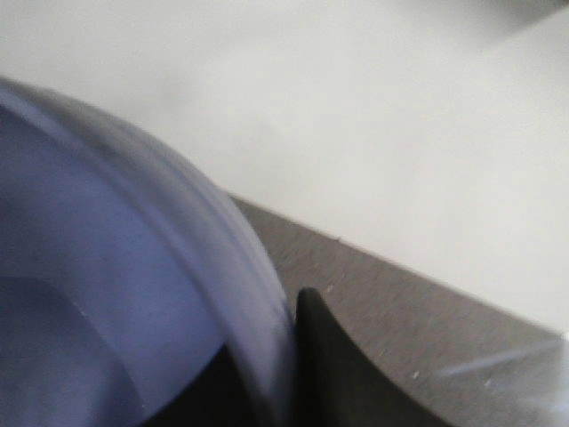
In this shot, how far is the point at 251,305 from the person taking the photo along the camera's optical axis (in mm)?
88

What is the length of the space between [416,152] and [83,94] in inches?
11.13

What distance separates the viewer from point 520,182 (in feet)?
1.352

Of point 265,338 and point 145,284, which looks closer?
point 265,338

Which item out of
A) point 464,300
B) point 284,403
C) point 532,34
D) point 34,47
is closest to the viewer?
point 284,403

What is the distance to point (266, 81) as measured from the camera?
0.330 meters

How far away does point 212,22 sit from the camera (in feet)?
0.961

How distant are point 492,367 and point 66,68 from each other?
0.517 metres

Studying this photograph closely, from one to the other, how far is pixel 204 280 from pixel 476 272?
547 millimetres

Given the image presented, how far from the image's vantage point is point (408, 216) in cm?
46.7

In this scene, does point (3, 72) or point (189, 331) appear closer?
point (189, 331)

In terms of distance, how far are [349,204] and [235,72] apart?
0.629 feet

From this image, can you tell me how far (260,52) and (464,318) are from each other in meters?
0.387

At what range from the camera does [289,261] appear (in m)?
0.426

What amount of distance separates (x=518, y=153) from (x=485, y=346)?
0.804ft

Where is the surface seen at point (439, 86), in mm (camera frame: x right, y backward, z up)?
(113, -326, 88)

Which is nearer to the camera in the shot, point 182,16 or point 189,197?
point 189,197

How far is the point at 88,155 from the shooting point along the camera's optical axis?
8.4cm

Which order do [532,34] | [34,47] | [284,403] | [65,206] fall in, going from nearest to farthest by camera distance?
[284,403] < [65,206] < [532,34] < [34,47]

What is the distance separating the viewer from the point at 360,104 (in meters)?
0.344

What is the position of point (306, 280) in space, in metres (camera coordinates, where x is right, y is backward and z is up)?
(0.018, -0.425, -0.075)

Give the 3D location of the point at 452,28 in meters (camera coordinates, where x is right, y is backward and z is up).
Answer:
(0.108, -0.288, 0.115)

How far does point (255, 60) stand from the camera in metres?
0.315
